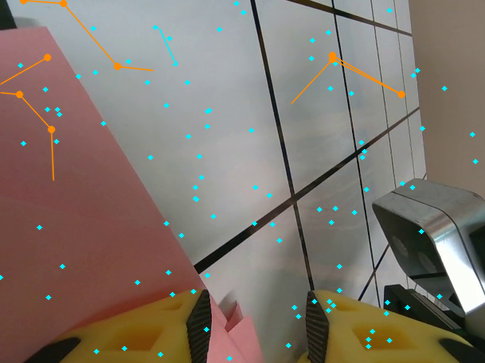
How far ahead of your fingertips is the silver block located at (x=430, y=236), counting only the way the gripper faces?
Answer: 1.5 centimeters.
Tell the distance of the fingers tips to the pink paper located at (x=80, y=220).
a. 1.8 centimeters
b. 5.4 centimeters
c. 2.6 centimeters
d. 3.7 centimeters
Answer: b. 5.4 centimeters
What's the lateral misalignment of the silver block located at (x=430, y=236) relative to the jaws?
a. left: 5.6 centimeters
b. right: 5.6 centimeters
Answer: b. right: 5.6 centimeters
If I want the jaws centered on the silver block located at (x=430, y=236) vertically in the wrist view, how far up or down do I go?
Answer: Up: 1.4 centimeters.
